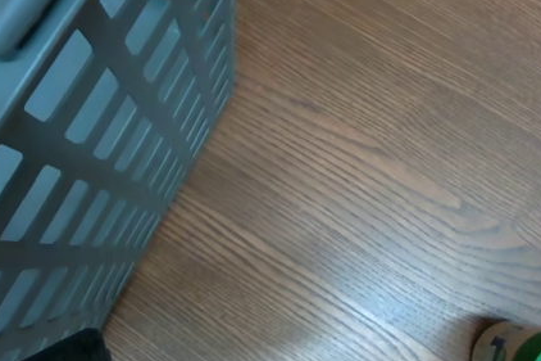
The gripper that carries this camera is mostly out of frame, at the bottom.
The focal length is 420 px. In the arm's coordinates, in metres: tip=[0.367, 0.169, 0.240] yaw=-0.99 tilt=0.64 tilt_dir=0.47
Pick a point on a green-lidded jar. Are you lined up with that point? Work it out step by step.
Green-lidded jar: pixel (514, 355)
Going straight down, the gripper lands at: (285, 303)
Error right in the image ≈ 0.151 m
Error up in the image ≈ -0.029 m
Image right, in the arm's axes = (cos(yaw), sin(yaw)) = (cos(-0.99), sin(-0.99)) = (0.549, -0.836)
Image up, in the arm's axes = (-sin(yaw), cos(yaw)) = (0.836, 0.549)
Move = error right × image right + error up × image up = 0.151 × (0.549, -0.836) + (-0.029) × (0.836, 0.549) = (0.059, -0.142) m
Goal = tip + move = (0.367, 0.169) + (0.059, -0.142) = (0.426, 0.027) m
Length of the move = √(0.059² + (-0.142)²) = 0.154 m
Lined up (within 0.02 m)? 0.154 ≥ 0.02, so no
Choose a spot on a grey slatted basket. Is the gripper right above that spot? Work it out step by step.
Grey slatted basket: pixel (53, 136)
Going straight down, the gripper lands at: (285, 303)
Error right in the image ≈ -0.071 m
Error up in the image ≈ 0.054 m
Image right, in the arm's axes = (cos(yaw), sin(yaw)) = (cos(-0.99), sin(-0.99)) = (0.549, -0.836)
Image up, in the arm's axes = (-sin(yaw), cos(yaw)) = (0.836, 0.549)
Move = error right × image right + error up × image up = -0.071 × (0.549, -0.836) + 0.054 × (0.836, 0.549) = (0.006, 0.089) m
Goal = tip + move = (0.367, 0.169) + (0.006, 0.089) = (0.373, 0.258) m
Length of the move = √(0.006² + 0.089²) = 0.089 m
Lined up (within 0.02 m)? 0.089 ≥ 0.02, so no
